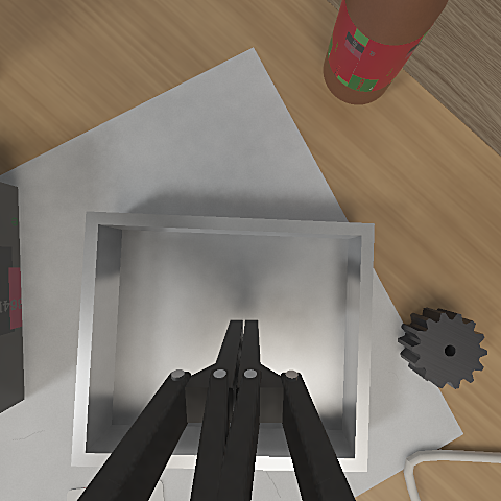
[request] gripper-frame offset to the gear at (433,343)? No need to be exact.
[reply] 101 millimeters right, 9 millimeters down, 2 millimeters forward
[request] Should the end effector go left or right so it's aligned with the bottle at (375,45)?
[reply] right
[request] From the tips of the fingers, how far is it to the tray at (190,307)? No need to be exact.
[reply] 39 millimeters
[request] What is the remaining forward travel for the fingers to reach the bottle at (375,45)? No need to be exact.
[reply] 15 millimeters
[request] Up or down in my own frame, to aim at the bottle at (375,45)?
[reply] up
